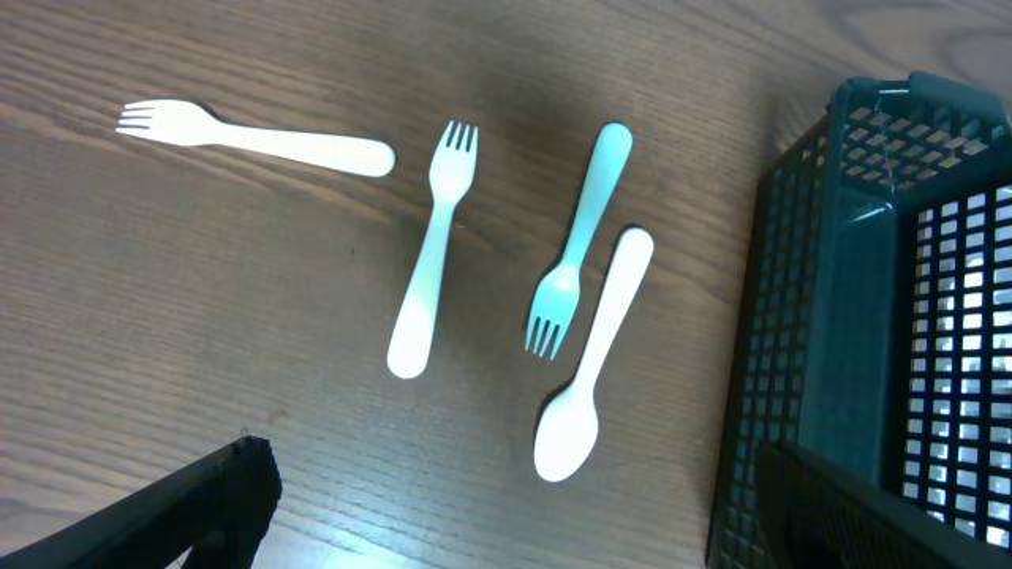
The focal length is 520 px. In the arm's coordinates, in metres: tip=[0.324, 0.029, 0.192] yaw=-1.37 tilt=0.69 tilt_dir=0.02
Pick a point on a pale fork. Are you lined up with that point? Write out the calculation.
Pale fork: pixel (432, 253)
Spot straight below the gripper: (455, 420)
Gap right in the image: about -0.016 m
Gap up in the image: about 0.096 m
Image right, in the arm's axes = (cos(yaw), sin(yaw)) = (cos(-1.37), sin(-1.37)) = (0.199, -0.980)
Image up, in the arm's axes = (-sin(yaw), cos(yaw)) = (0.980, 0.199)
Move = gap right * image right + gap up * image up = -0.016 * (0.199, -0.980) + 0.096 * (0.980, 0.199) = (0.091, 0.035) m
Goal = tip + move = (0.324, 0.029) + (0.091, 0.035) = (0.415, 0.064) m
Length of the move = sqrt(0.091^2 + 0.035^2) = 0.097 m
Lined up (within 0.02 m)? 0.097 >= 0.02, so no
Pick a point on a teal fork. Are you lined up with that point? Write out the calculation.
Teal fork: pixel (577, 237)
Spot straight below the gripper: (455, 420)
Gap right in the image: about 0.072 m
Gap up in the image: about 0.110 m
Image right, in the arm's axes = (cos(yaw), sin(yaw)) = (cos(-1.37), sin(-1.37)) = (0.199, -0.980)
Image up, in the arm's axes = (-sin(yaw), cos(yaw)) = (0.980, 0.199)
Move = gap right * image right + gap up * image up = 0.072 * (0.199, -0.980) + 0.110 * (0.980, 0.199) = (0.122, -0.049) m
Goal = tip + move = (0.324, 0.029) + (0.122, -0.049) = (0.446, -0.020) m
Length of the move = sqrt(0.122^2 + (-0.049)^2) = 0.131 m
Lined up (within 0.02 m)? 0.131 >= 0.02, so no
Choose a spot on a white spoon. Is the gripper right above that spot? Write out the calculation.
White spoon: pixel (593, 356)
Spot straight below the gripper: (455, 420)
Gap right in the image: about 0.081 m
Gap up in the image: about 0.038 m
Image right, in the arm's axes = (cos(yaw), sin(yaw)) = (cos(-1.37), sin(-1.37)) = (0.199, -0.980)
Image up, in the arm's axes = (-sin(yaw), cos(yaw)) = (0.980, 0.199)
Move = gap right * image right + gap up * image up = 0.081 * (0.199, -0.980) + 0.038 * (0.980, 0.199) = (0.053, -0.072) m
Goal = tip + move = (0.324, 0.029) + (0.053, -0.072) = (0.377, -0.043) m
Length of the move = sqrt(0.053^2 + (-0.072)^2) = 0.089 m
Lined up (within 0.02 m)? 0.089 >= 0.02, so no
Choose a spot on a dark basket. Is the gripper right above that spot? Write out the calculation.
Dark basket: pixel (854, 285)
Spot straight below the gripper: (455, 420)
Gap right in the image: about 0.259 m
Gap up in the image: about 0.086 m
Image right, in the arm's axes = (cos(yaw), sin(yaw)) = (cos(-1.37), sin(-1.37)) = (0.199, -0.980)
Image up, in the arm's axes = (-sin(yaw), cos(yaw)) = (0.980, 0.199)
Move = gap right * image right + gap up * image up = 0.259 * (0.199, -0.980) + 0.086 * (0.980, 0.199) = (0.136, -0.237) m
Goal = tip + move = (0.324, 0.029) + (0.136, -0.237) = (0.460, -0.208) m
Length of the move = sqrt(0.136^2 + (-0.237)^2) = 0.273 m
Lined up (within 0.02 m)? 0.273 >= 0.02, so no
